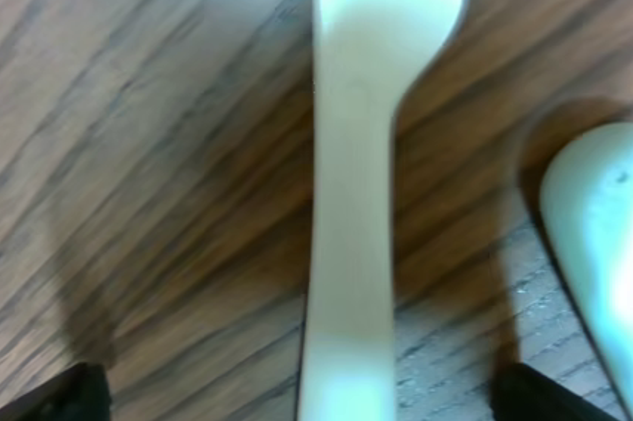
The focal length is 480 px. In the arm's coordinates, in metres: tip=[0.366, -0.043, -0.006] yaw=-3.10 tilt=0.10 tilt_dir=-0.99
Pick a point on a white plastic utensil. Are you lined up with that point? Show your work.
White plastic utensil: pixel (618, 192)
Going straight down, the gripper lands at: (294, 376)
Offset right in the image ~ 0.052 m
Offset up in the image ~ 0.043 m
Image right, in the arm's axes = (cos(yaw), sin(yaw)) = (cos(-3.10), sin(-3.10)) = (-0.999, -0.042)
Image up, in the arm's axes = (-sin(yaw), cos(yaw)) = (0.042, -0.999)
Move = offset right * image right + offset up * image up = 0.052 * (-0.999, -0.042) + 0.043 * (0.042, -0.999) = (-0.050, -0.045) m
New position = tip + move = (0.366, -0.043) + (-0.050, -0.045) = (0.316, -0.088) m
Distance to move = sqrt((-0.050)**2 + (-0.045)**2) = 0.067 m
Lined up (within 0.02 m)? 0.067 >= 0.02, so no
